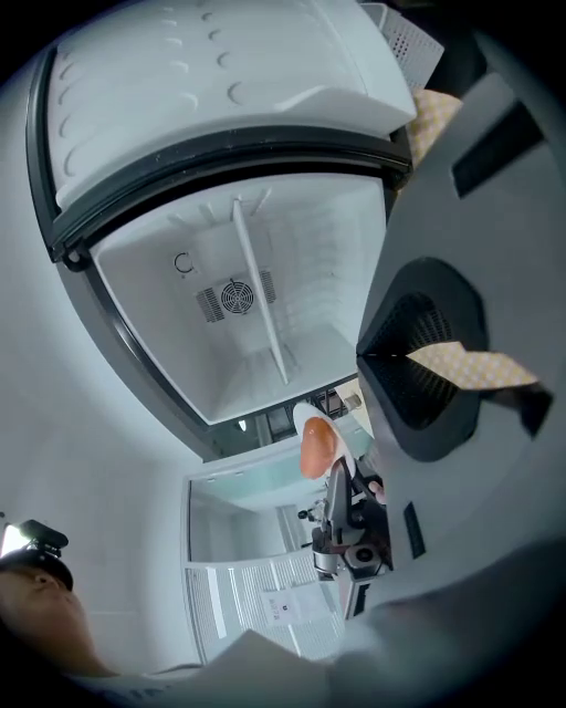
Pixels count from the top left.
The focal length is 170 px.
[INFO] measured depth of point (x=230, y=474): 53.2 inches
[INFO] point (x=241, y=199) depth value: 6.0 inches
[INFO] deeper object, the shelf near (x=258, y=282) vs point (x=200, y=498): point (x=200, y=498)
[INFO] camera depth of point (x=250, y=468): 53.8 inches
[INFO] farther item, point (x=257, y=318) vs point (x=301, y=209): point (x=257, y=318)
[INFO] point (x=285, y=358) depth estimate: 16.0 inches
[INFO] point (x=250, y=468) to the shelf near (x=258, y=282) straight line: 64.7 inches
